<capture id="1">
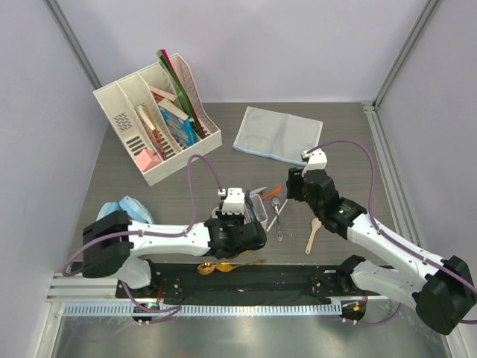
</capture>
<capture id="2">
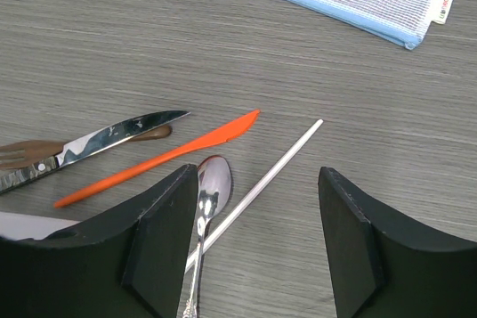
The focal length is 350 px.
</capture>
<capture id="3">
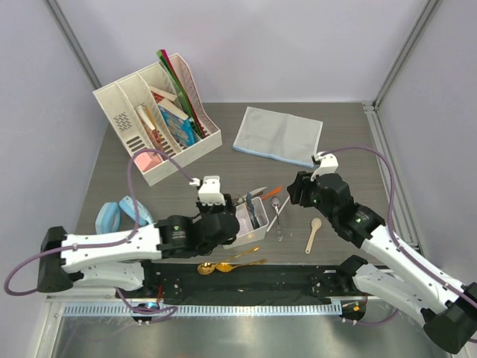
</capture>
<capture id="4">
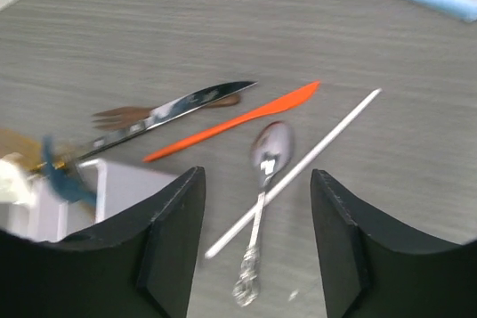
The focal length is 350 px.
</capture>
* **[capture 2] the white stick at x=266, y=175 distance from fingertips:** 13.4 cm.
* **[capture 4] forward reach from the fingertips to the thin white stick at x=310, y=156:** 10.1 cm.
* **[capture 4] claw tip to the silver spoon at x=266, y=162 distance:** 17.1 cm.
